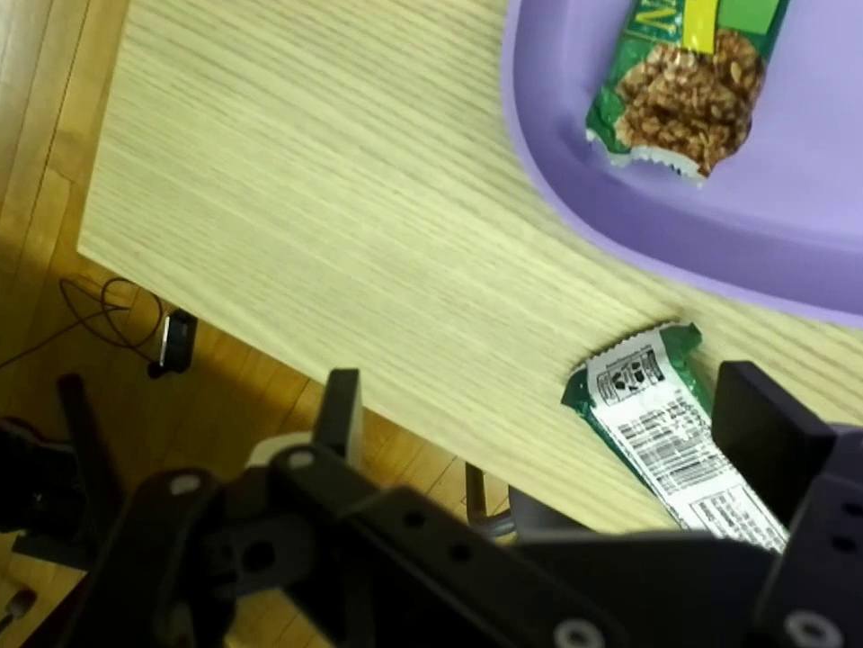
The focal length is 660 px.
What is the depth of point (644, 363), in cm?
22.6
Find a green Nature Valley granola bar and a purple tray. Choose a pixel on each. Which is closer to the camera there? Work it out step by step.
Green Nature Valley granola bar: pixel (671, 113), depth ≈ 18.6 cm
Purple tray: pixel (826, 230), depth ≈ 20.8 cm
Depths: 18.6 < 20.8
Closer: green Nature Valley granola bar
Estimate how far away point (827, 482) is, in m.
0.096
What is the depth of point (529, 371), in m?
0.256
